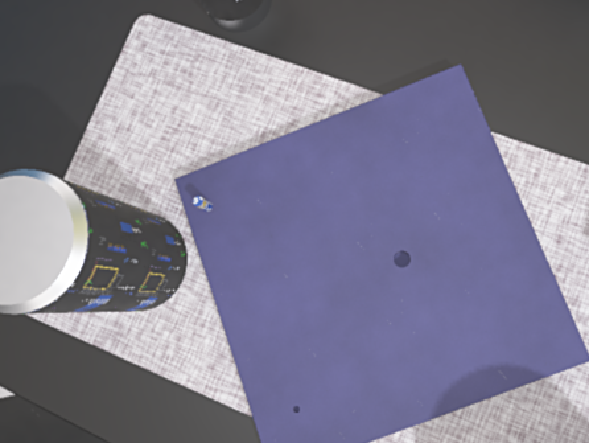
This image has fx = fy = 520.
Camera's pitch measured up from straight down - 15 deg
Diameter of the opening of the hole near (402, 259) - 0.011 m
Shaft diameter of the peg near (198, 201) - 0.006 m
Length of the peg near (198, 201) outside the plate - 0.016 m
